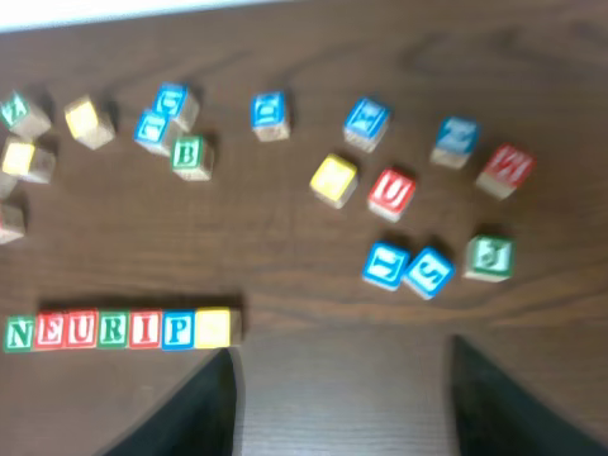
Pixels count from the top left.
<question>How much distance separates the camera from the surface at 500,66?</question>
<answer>38.6 centimeters</answer>
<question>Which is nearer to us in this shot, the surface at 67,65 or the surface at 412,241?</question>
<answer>the surface at 412,241</answer>
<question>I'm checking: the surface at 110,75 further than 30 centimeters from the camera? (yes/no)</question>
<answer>yes</answer>
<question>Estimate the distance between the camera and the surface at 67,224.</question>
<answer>43.5 centimeters</answer>
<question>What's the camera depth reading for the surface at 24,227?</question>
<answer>44.4 centimeters</answer>
